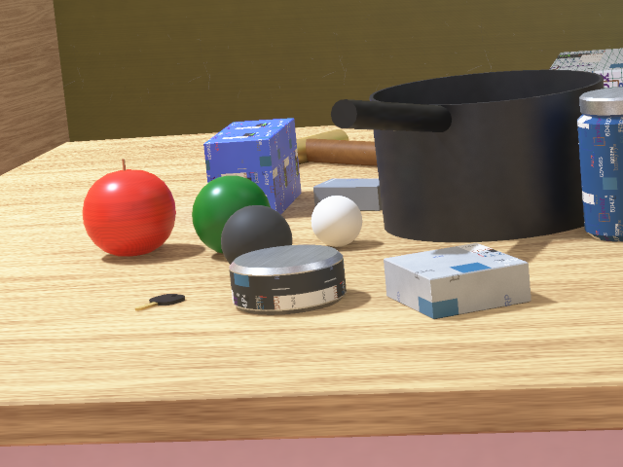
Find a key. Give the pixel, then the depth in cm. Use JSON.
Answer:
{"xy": [163, 301], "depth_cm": 147.3}

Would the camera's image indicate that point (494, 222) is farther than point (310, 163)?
No

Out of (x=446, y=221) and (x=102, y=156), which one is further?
(x=102, y=156)

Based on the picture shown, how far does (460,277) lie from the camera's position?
1.351 metres

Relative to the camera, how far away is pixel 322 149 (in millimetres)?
2040

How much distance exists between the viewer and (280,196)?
5.881ft

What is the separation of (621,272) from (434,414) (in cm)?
30.5

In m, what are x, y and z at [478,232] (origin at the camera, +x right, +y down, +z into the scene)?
(0.137, -0.001, 1.588)

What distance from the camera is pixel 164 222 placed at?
1.642m

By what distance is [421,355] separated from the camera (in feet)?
4.131

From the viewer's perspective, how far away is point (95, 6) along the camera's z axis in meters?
5.027

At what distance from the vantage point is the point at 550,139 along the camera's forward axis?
5.177 feet

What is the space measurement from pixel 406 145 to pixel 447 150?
4.0 centimetres

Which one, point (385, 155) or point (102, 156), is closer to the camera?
point (385, 155)

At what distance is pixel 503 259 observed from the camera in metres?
1.383

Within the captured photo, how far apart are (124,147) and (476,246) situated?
95.4 centimetres

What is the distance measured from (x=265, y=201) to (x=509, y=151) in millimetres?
208

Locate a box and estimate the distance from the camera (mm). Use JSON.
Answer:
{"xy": [258, 158], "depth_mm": 1761}

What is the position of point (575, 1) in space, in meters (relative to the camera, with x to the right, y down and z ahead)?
(0.608, -0.534, 4.456)
